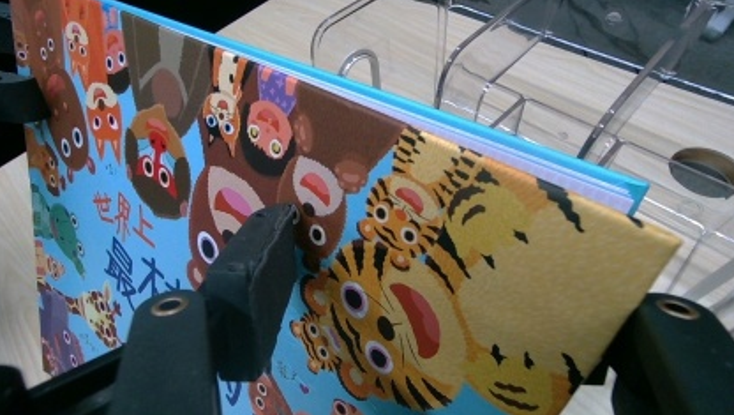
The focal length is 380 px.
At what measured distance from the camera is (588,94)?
1.188 feet

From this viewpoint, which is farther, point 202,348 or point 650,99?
point 650,99

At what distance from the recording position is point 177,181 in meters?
0.131

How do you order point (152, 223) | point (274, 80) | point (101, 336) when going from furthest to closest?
point (101, 336) > point (152, 223) > point (274, 80)

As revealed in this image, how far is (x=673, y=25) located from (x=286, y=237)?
25.1cm

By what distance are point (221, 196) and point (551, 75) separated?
377mm

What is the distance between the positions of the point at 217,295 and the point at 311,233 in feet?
0.106

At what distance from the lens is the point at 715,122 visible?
327 mm

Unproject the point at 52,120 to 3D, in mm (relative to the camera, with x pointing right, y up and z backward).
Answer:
(-150, 41, -181)

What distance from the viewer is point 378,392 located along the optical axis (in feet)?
0.305

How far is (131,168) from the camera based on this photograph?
5.96 inches

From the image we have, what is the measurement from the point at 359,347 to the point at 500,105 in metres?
0.331

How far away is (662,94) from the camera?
350 millimetres

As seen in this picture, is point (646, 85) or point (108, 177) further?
point (646, 85)

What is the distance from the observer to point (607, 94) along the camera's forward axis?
359 mm

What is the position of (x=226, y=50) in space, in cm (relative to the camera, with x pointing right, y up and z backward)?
(-3.7, 4.1, -9.9)

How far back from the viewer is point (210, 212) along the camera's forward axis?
12.0cm

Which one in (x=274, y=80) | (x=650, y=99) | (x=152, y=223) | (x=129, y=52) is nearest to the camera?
(x=274, y=80)

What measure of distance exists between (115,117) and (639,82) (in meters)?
0.225

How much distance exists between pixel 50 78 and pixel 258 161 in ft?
0.473

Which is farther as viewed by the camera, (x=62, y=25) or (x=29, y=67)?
(x=29, y=67)

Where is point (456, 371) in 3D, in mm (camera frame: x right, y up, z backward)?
(19, -35, -81)

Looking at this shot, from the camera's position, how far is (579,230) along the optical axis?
0.062 m
